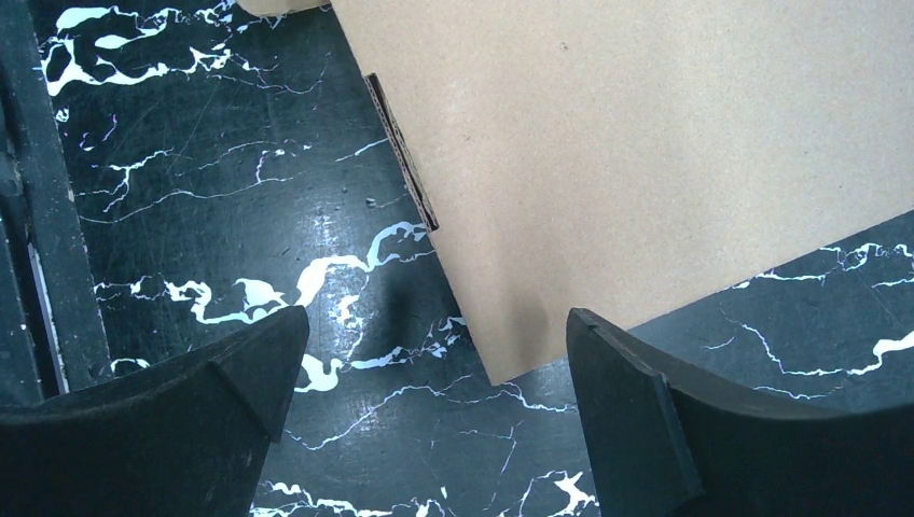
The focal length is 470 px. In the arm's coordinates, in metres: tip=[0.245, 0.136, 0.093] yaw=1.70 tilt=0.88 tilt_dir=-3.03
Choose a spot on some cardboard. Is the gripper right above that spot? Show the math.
Cardboard: at (658, 142)
Going straight down, the gripper lands at: (436, 300)
Gap right in the image ≈ 0.080 m
Gap up in the image ≈ 0.060 m
Image right, in the arm's axes = (cos(yaw), sin(yaw)) = (cos(1.70), sin(1.70)) = (-0.129, 0.992)
Image up, in the arm's axes = (-sin(yaw), cos(yaw)) = (-0.992, -0.129)
Move = gap right × image right + gap up × image up = 0.080 × (-0.129, 0.992) + 0.060 × (-0.992, -0.129) = (-0.070, 0.072) m
Goal = tip + move = (0.245, 0.136) + (-0.070, 0.072) = (0.175, 0.208) m
Distance to move = √((-0.070)² + 0.072²) = 0.100 m
Lined up (within 0.02 m)? 0.100 ≥ 0.02, so no
